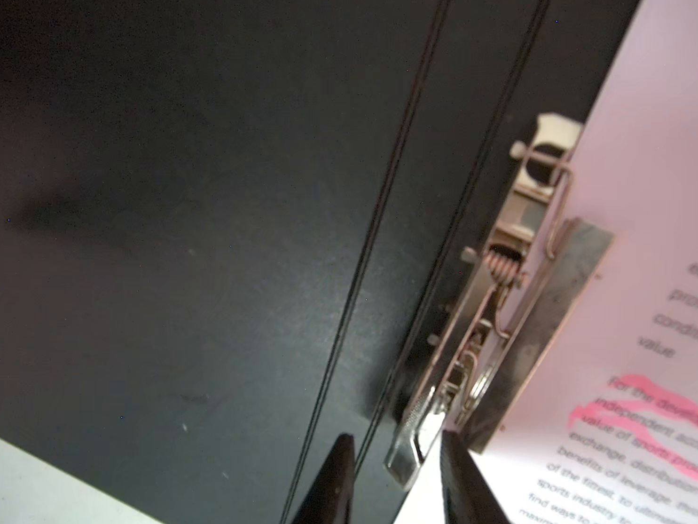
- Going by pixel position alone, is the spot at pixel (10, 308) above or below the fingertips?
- Above
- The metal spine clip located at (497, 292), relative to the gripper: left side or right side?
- Right
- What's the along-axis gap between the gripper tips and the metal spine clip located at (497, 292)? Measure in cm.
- 1.1 centimetres
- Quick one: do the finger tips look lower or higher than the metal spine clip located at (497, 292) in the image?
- Lower
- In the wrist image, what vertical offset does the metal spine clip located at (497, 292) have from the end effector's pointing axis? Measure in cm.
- Up by 4.5 centimetres
